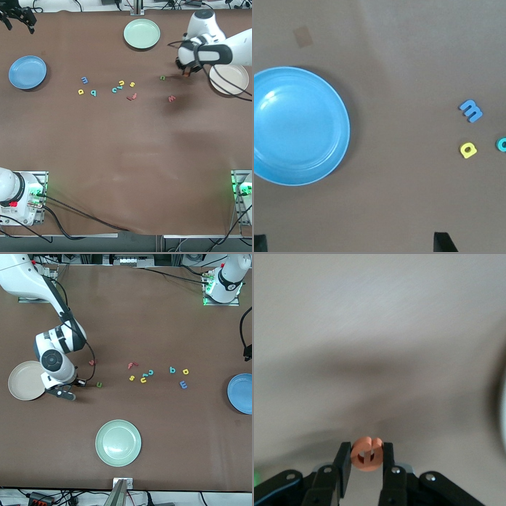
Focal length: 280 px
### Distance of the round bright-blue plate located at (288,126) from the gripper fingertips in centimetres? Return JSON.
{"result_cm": 34.1}

